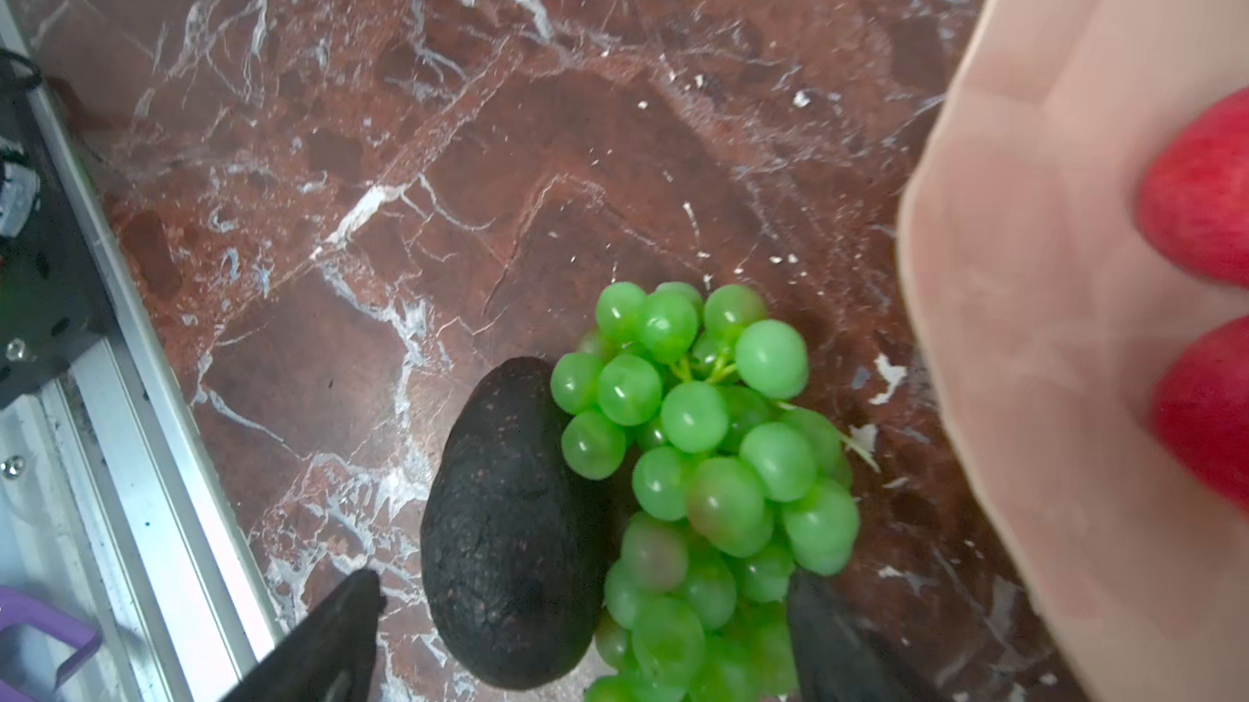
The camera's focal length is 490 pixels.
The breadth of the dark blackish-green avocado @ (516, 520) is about 0.054 m.
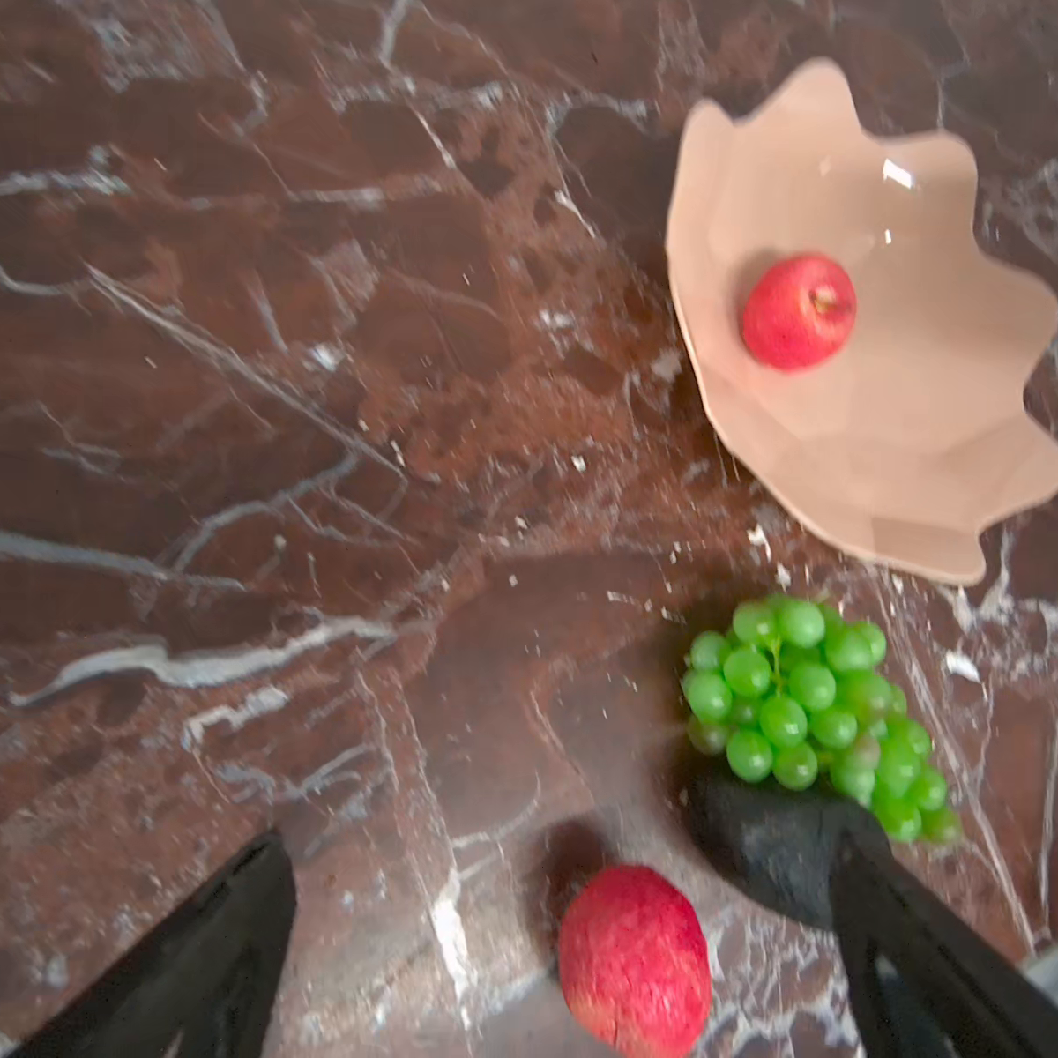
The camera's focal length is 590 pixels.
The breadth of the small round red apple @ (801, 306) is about 0.053 m.
